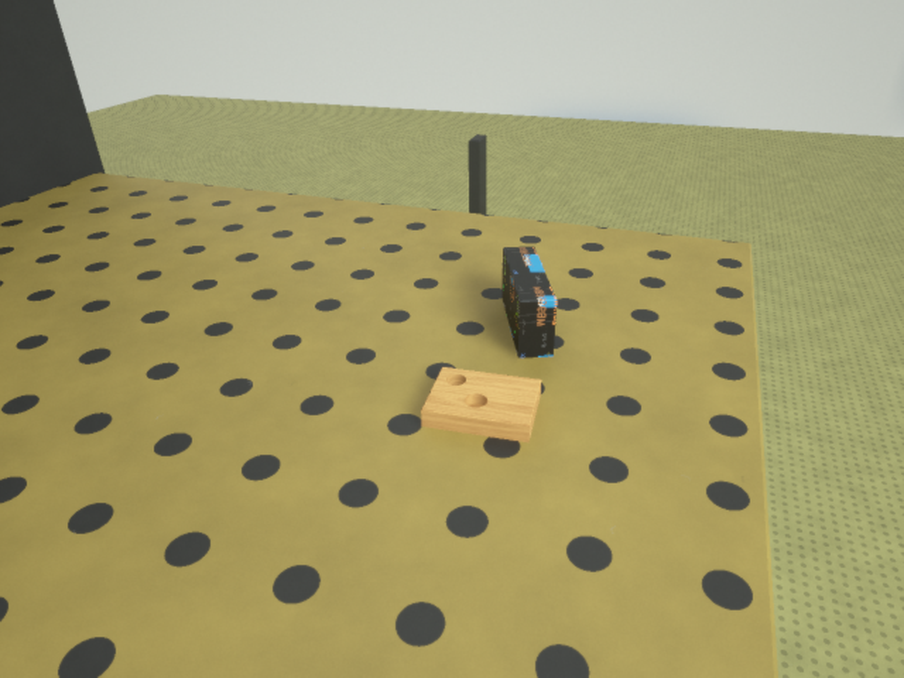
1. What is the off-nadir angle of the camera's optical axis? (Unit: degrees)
approx. 59 degrees
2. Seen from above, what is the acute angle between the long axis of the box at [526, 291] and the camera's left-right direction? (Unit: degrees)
approx. 87 degrees
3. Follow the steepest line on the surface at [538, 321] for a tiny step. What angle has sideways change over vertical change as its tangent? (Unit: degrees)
approx. 0 degrees
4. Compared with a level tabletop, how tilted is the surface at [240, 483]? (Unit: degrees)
approx. 0 degrees
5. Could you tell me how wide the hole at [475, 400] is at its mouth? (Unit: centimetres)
approx. 1.4 cm
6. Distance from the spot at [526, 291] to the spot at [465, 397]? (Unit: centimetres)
approx. 8.8 cm
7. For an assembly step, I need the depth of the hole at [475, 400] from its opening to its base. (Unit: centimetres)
approx. 0.7 cm
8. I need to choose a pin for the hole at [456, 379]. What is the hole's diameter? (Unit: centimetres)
approx. 1.2 cm
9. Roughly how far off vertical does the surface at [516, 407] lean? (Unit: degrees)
approx. 90 degrees
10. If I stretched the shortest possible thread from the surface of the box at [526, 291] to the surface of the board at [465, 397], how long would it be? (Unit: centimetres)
approx. 3.8 cm
